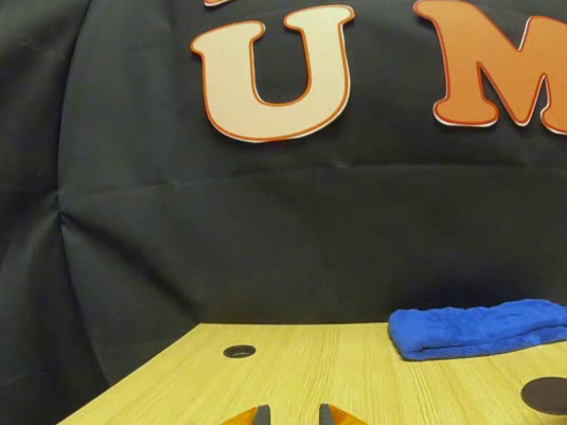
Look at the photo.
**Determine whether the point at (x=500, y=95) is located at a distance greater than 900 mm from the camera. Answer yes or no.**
No

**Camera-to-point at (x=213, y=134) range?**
642 mm

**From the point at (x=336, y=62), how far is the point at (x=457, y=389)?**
618 mm

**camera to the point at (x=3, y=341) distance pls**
383 mm

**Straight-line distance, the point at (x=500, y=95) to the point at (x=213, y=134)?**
541 mm

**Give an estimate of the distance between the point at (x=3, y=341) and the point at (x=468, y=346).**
754 mm

